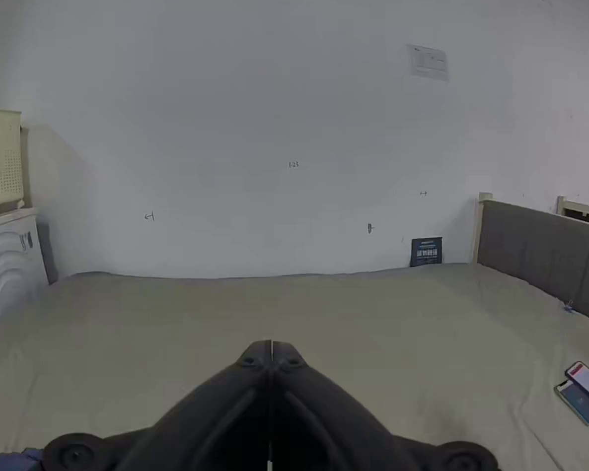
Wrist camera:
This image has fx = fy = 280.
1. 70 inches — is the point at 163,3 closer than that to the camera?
yes
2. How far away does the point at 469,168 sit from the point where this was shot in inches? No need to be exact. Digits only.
48
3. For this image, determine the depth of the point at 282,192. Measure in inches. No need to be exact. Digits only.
46
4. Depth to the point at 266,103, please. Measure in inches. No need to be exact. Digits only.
42
